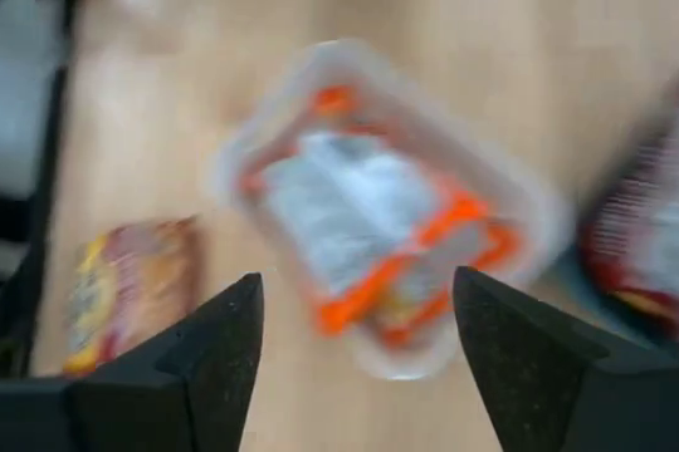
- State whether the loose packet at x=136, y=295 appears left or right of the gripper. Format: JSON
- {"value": "left"}
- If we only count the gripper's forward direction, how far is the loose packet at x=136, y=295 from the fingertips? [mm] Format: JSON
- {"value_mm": 204}
